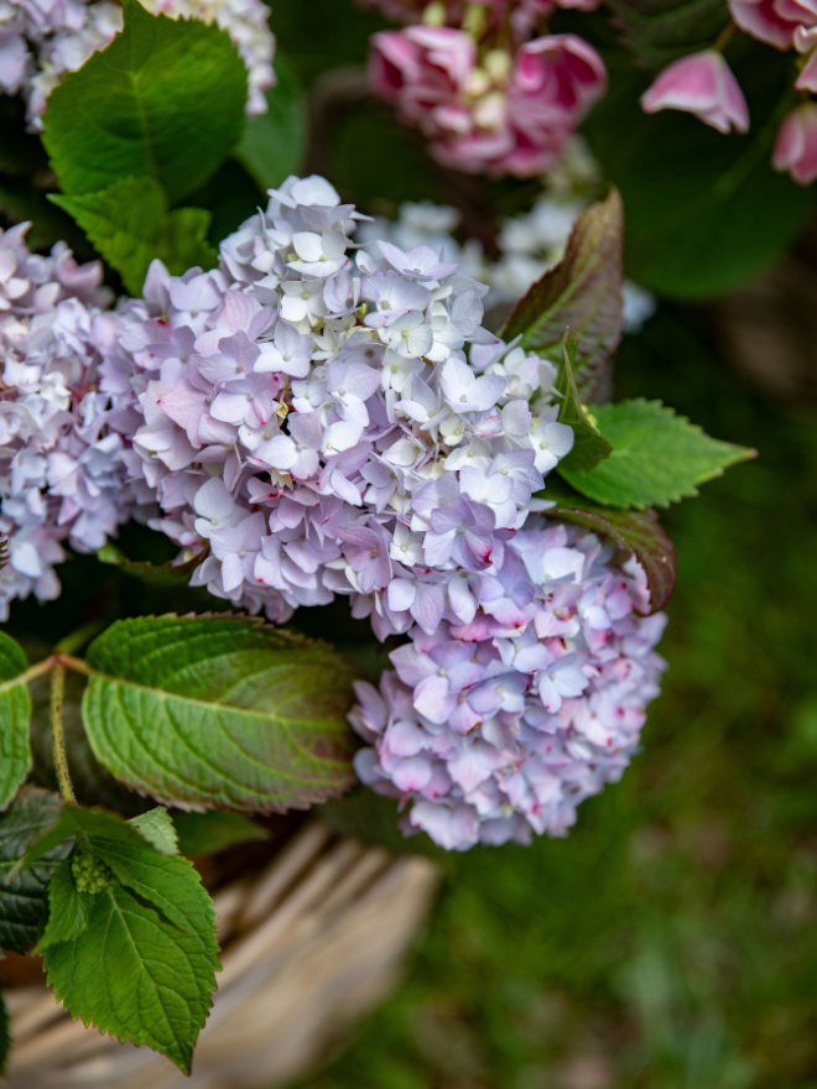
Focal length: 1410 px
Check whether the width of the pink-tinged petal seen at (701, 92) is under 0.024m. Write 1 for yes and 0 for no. 0
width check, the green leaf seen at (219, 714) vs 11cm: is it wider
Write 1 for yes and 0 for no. 0
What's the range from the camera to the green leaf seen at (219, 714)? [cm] 49.0
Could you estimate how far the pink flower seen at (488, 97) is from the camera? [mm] 621
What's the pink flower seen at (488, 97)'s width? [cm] 9.6
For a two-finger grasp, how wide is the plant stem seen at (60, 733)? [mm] 4
